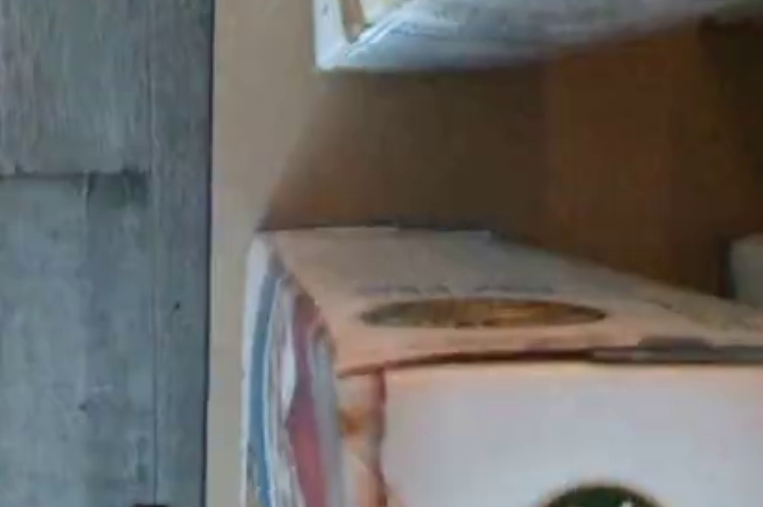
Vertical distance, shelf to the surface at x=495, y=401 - 20 cm
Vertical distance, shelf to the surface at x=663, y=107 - 0 cm
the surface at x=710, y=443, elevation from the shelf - 20 cm
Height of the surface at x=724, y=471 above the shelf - 20 cm
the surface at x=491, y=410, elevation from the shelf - 20 cm
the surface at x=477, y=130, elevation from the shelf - 0 cm
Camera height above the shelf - 32 cm
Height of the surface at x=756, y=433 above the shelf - 20 cm
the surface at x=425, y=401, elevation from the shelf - 20 cm
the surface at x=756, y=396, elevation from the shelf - 20 cm
